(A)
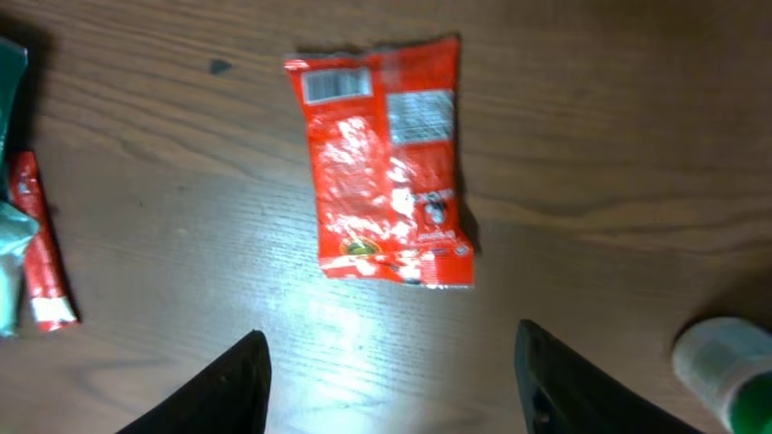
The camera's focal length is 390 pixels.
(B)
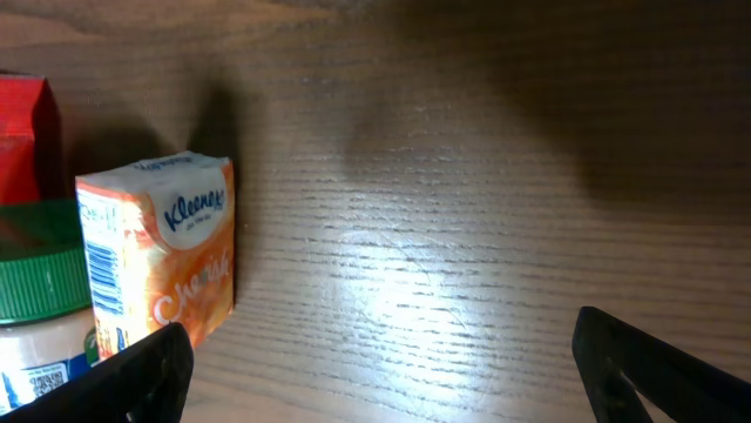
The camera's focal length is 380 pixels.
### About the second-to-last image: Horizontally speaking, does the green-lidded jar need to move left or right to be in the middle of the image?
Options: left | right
left

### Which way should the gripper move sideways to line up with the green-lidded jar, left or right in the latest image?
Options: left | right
left

